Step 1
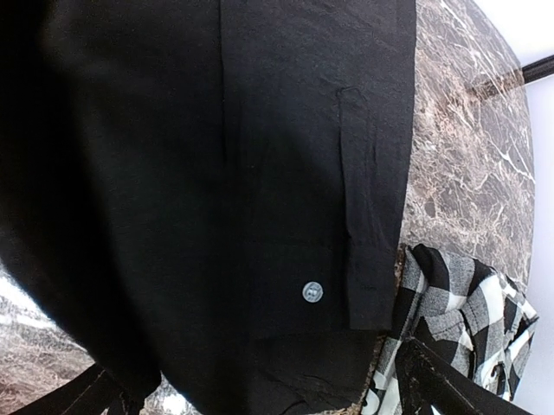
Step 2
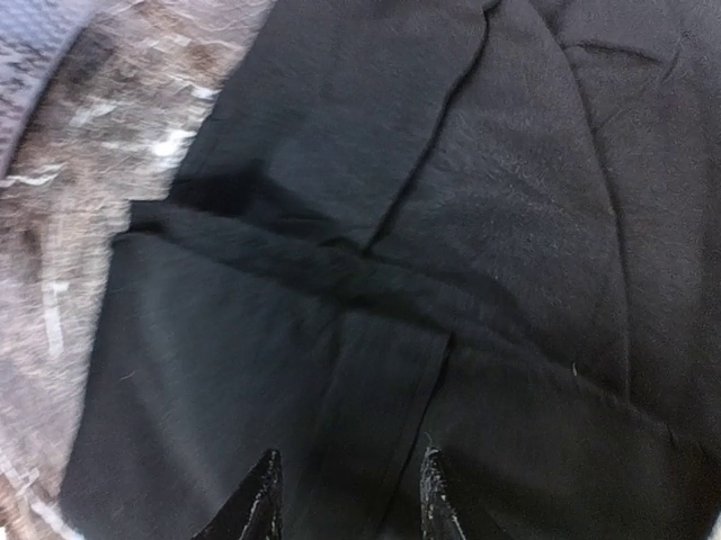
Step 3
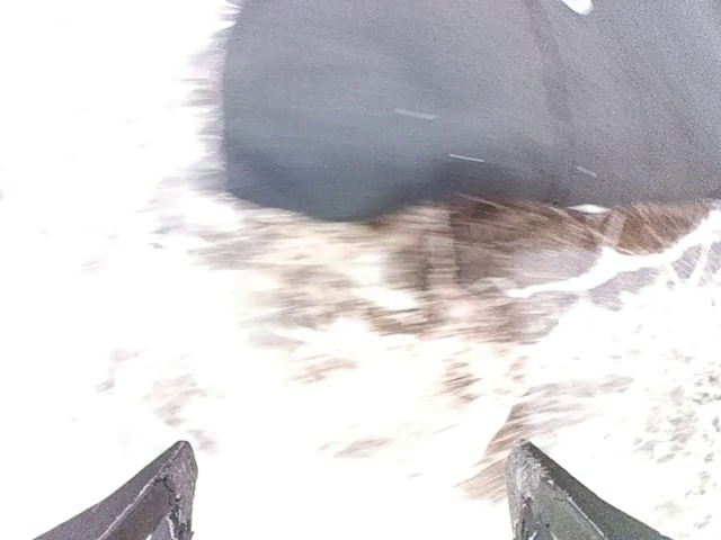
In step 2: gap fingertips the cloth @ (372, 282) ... 56 mm
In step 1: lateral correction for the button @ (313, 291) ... 24 mm right
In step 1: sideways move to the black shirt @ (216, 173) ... 28 mm left
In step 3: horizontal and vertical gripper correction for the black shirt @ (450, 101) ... 29 mm right / 87 mm up
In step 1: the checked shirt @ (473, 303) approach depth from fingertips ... 71 mm
